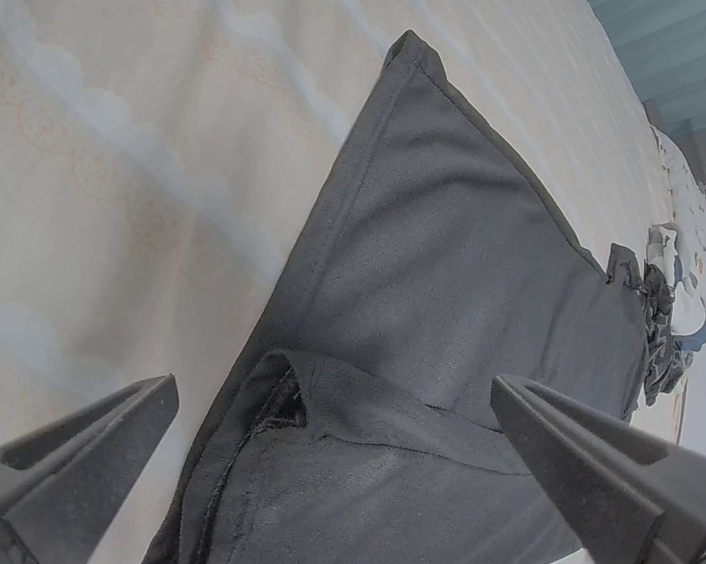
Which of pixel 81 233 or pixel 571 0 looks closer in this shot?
pixel 81 233

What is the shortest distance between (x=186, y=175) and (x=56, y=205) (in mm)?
47

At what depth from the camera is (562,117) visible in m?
0.35

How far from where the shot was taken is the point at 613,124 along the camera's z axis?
533 millimetres

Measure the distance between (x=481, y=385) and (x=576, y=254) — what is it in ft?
0.64

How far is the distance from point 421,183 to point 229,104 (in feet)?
0.35

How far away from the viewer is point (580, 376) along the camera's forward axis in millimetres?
309

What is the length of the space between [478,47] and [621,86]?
861 mm

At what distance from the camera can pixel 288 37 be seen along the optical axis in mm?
139

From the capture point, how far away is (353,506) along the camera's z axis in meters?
0.15

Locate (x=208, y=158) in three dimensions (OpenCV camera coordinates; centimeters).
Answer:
(-5.5, -4.6, 11.8)

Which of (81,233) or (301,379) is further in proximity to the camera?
(301,379)

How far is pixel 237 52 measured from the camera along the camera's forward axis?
0.404 feet

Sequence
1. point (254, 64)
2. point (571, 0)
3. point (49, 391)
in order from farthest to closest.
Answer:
point (571, 0) → point (254, 64) → point (49, 391)

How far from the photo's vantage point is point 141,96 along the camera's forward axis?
4.00 inches

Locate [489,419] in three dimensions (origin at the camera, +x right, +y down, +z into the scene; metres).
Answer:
(0.087, 0.090, 0.210)

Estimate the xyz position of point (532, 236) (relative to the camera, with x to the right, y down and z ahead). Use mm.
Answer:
(141, -31, 251)

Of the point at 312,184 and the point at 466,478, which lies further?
the point at 466,478

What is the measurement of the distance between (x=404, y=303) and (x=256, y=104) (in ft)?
0.38

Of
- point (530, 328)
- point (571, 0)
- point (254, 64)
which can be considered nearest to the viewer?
point (254, 64)

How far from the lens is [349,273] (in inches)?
5.99

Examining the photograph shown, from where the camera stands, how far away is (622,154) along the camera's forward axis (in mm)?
542

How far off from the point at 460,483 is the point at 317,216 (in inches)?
7.04
